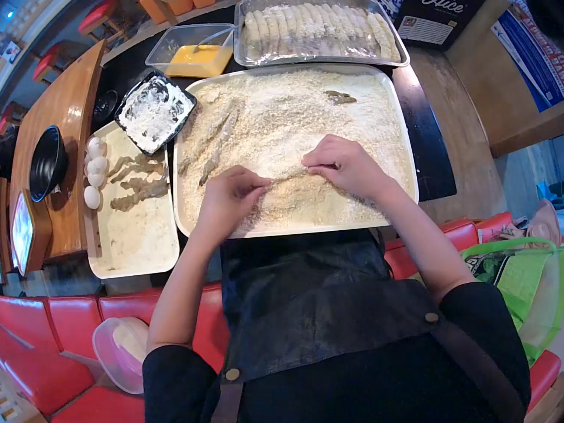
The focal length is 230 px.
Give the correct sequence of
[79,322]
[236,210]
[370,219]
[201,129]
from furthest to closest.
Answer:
[79,322] > [201,129] > [370,219] > [236,210]

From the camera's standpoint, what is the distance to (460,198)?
3.587ft

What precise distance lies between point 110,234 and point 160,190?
0.566 ft

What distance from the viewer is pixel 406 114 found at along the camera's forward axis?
365 millimetres

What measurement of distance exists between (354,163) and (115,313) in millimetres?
854

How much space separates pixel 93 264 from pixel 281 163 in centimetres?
47.3

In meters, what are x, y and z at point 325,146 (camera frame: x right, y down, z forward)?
(0.063, -0.092, 0.309)

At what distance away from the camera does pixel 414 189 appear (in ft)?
1.095

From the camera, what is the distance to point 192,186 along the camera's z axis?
37.0cm

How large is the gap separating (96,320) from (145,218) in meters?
0.674

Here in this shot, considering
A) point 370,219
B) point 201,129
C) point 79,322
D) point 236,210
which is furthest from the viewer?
point 79,322

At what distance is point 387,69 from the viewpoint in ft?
1.127

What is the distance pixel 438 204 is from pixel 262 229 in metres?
1.218

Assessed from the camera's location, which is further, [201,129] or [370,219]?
[201,129]

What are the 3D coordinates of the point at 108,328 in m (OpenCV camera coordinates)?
(-0.568, 0.377, 0.501)

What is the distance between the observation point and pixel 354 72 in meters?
0.363

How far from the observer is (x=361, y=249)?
0.450 meters

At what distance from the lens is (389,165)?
0.351 metres

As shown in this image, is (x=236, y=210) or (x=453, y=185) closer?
(x=236, y=210)

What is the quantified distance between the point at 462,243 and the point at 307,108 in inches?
23.19

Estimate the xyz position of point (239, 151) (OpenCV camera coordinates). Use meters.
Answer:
(-0.069, -0.101, 0.363)

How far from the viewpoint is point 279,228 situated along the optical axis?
0.349m
